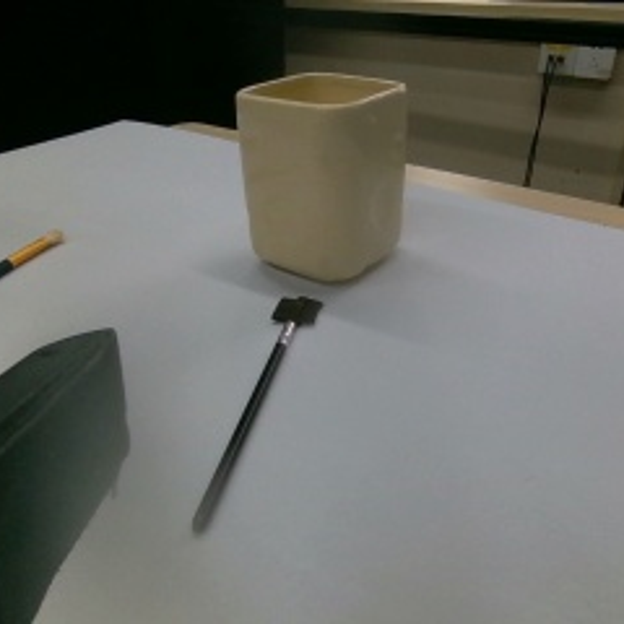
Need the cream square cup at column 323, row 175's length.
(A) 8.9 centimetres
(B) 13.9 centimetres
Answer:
(B)
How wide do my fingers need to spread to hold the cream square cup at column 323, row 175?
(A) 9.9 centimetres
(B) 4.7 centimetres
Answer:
(A)
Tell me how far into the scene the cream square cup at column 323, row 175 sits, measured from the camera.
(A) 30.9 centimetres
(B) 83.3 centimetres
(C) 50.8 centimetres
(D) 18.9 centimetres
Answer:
(A)
